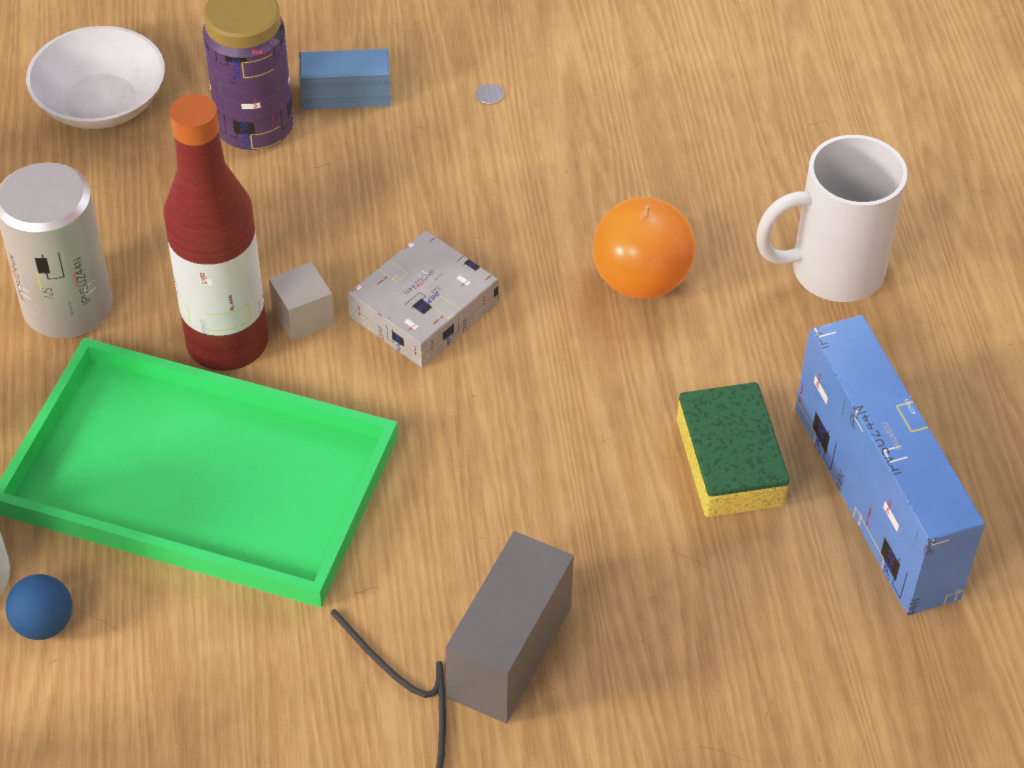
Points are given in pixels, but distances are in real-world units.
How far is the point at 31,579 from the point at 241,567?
0.136 m

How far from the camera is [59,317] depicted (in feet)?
5.065

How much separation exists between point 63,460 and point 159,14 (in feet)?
1.513

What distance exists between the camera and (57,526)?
1456 millimetres

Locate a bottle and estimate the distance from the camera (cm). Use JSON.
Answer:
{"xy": [213, 245], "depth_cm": 144.5}

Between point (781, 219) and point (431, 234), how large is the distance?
27.1cm

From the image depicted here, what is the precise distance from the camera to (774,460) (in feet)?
4.811

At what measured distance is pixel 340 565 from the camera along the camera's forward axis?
1447 mm

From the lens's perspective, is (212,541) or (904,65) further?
(904,65)

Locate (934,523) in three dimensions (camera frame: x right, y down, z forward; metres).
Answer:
(0.268, 0.088, 1.363)

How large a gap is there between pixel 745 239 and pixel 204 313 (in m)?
0.418

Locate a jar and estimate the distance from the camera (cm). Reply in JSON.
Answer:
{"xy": [248, 71], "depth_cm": 161.4}

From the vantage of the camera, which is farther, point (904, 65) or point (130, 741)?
point (904, 65)

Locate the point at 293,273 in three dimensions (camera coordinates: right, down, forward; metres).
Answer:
(-0.159, -0.080, 1.563)

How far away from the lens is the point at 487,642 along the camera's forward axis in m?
1.338

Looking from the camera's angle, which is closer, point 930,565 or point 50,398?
point 930,565

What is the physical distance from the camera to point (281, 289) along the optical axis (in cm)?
155.3

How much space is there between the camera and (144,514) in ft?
4.815

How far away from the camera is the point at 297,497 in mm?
1478
